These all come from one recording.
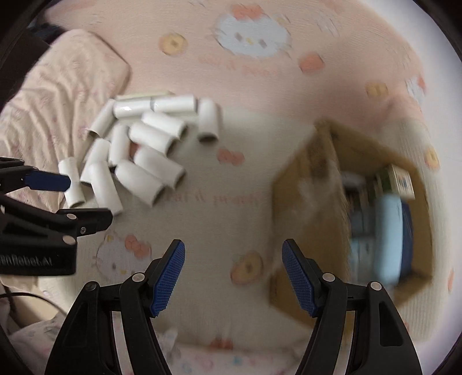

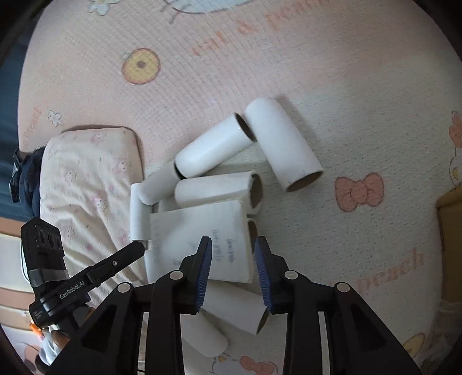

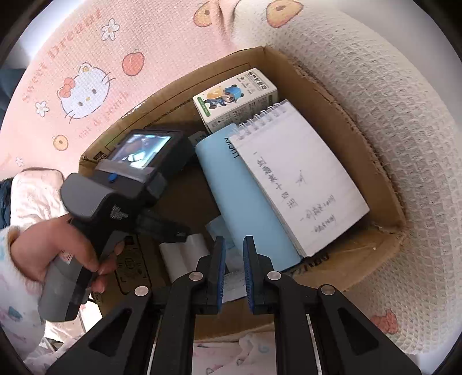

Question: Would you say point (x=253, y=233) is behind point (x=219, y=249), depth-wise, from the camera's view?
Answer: yes

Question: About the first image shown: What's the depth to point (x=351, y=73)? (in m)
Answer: 0.297 metres

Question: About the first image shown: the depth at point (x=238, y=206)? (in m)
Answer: 0.310 metres

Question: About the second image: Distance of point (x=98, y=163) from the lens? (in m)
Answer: 0.276 metres

